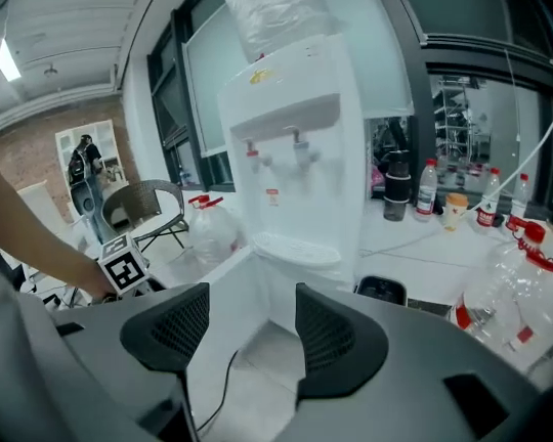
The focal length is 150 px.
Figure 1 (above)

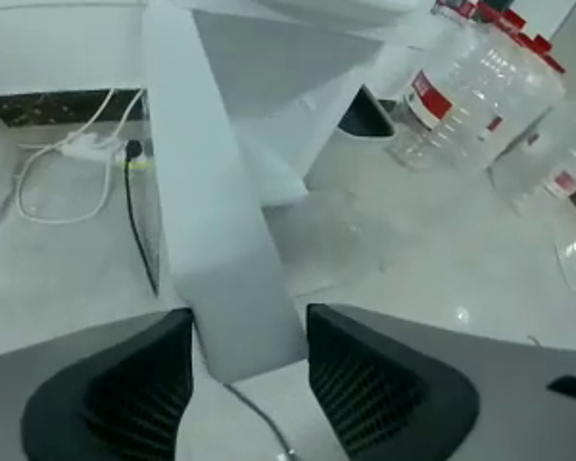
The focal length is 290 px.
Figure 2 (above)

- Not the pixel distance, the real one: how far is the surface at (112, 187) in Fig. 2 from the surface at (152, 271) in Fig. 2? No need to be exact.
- Estimated: 204 mm.
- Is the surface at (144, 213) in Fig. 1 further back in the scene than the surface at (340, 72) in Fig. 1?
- yes
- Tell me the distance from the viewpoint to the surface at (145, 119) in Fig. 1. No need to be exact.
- 1401 mm or so.
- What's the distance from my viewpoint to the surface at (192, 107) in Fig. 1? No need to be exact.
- Roughly 1143 mm.
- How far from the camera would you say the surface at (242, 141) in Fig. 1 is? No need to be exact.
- Around 329 mm.
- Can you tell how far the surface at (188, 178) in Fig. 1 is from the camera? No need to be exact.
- Estimated at 1848 mm.
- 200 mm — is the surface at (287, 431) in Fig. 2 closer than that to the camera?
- no
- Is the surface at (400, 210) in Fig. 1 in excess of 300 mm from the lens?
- yes
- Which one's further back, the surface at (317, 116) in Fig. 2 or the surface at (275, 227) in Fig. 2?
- The surface at (275, 227) in Fig. 2 is more distant.
